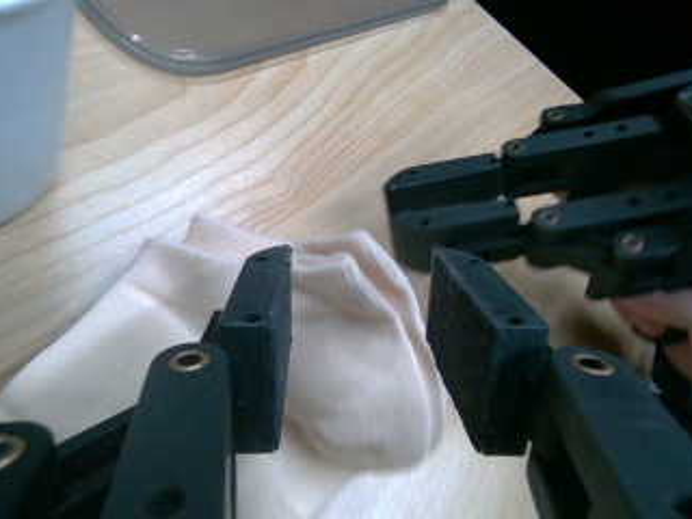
Question: Give a pixel on any sock, and its distance along the optical axis in millimetres. Don't guess: give "NOT_FOUND" if it isn't shown.
Answer: x=344, y=357, 111 mm

